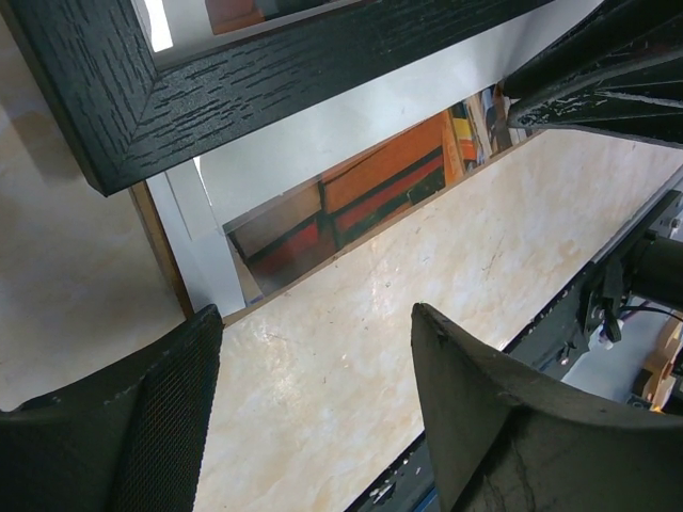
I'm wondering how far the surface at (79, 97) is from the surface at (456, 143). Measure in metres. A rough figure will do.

0.16 metres

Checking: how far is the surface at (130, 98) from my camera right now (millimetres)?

95 millimetres

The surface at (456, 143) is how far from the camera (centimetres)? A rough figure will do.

21 centimetres

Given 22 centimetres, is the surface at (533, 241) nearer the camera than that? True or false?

false

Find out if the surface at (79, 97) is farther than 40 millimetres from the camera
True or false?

true

